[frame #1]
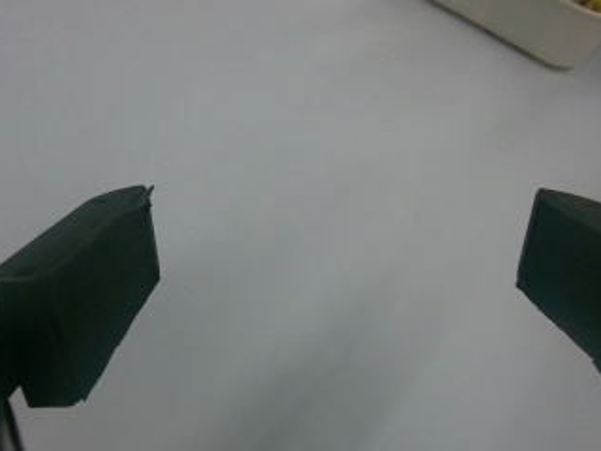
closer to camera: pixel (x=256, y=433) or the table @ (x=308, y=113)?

pixel (x=256, y=433)

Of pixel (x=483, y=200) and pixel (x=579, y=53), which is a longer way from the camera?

pixel (x=579, y=53)

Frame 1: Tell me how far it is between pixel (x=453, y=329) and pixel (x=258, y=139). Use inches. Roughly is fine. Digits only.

6

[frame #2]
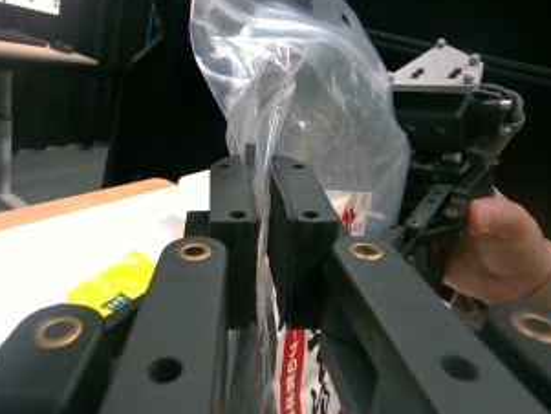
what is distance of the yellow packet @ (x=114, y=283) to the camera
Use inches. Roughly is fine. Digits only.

16

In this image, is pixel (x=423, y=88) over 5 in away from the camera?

yes

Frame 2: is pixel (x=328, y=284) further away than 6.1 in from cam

no

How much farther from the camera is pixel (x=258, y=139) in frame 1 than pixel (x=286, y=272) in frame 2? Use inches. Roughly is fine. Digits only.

6

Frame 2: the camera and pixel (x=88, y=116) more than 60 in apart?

yes

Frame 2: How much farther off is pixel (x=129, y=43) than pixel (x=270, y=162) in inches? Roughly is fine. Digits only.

86

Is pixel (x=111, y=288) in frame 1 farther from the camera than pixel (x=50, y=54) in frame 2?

no

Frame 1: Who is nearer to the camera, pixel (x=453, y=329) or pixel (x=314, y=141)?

pixel (x=453, y=329)

